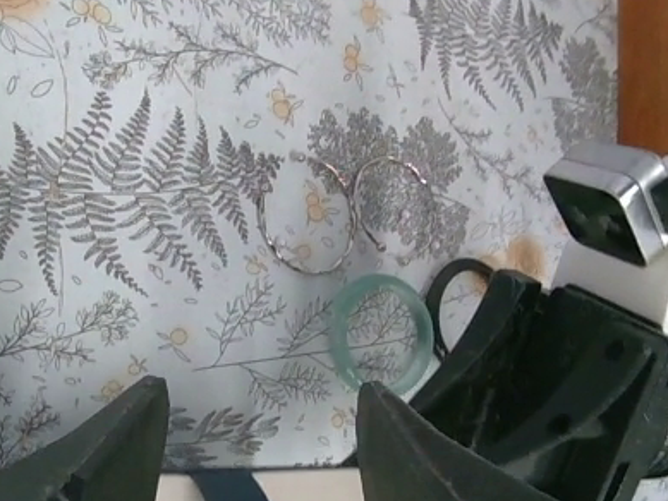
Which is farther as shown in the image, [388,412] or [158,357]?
[158,357]

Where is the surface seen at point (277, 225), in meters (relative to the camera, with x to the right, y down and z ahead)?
(-0.031, -0.013, 0.364)

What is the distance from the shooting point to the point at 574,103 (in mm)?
536

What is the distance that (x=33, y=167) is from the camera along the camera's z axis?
11.49 inches

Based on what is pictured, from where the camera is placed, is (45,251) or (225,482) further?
(45,251)

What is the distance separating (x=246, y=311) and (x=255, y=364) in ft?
0.093

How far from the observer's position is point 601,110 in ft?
1.825

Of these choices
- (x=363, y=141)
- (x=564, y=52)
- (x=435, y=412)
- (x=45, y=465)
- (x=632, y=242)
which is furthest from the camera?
(x=564, y=52)

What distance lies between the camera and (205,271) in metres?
0.335

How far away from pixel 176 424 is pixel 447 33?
1.013ft

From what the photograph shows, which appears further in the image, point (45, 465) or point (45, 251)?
point (45, 251)

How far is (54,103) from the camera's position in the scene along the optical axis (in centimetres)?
30.1

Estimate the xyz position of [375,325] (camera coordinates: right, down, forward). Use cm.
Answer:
(2.4, 4.4, 39.5)

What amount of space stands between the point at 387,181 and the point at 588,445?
0.210 m

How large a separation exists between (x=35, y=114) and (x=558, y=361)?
25.1 cm

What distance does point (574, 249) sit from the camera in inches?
11.68

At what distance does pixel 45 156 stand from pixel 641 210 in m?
0.246

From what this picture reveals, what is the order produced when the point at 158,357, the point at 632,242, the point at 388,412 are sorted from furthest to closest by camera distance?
the point at 158,357
the point at 632,242
the point at 388,412

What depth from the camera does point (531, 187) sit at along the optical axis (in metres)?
0.494

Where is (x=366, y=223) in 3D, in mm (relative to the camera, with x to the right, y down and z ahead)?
(18, -15, 401)

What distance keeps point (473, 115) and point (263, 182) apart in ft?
0.575

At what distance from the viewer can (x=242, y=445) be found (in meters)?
0.335

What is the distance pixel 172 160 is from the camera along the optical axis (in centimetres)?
33.3
